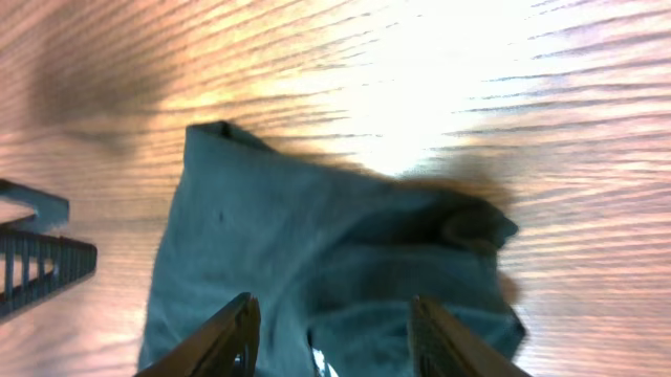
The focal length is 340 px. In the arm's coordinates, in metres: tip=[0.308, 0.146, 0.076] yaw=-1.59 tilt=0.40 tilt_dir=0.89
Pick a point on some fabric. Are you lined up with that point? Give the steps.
Fabric: at (320, 237)
Where the gripper would land: (380, 235)
Error right in the picture ≈ -0.028 m
Error up in the picture ≈ -0.003 m
Picture right, in the arm's axes = (cos(yaw), sin(yaw)) = (cos(-1.59), sin(-1.59)) = (-0.019, -1.000)
Picture up, in the arm's axes = (-sin(yaw), cos(yaw)) = (1.000, -0.019)
Move = error right × picture right + error up × picture up = -0.028 × (-0.019, -1.000) + (-0.003) × (1.000, -0.019) = (-0.002, 0.028) m
Target = tip + move = (0.308, 0.146) + (-0.002, 0.028) = (0.306, 0.174) m
Distance to move = √((-0.002)² + 0.028²) = 0.028 m
Lined up (within 0.02 m)? 0.028 ≥ 0.02, so no
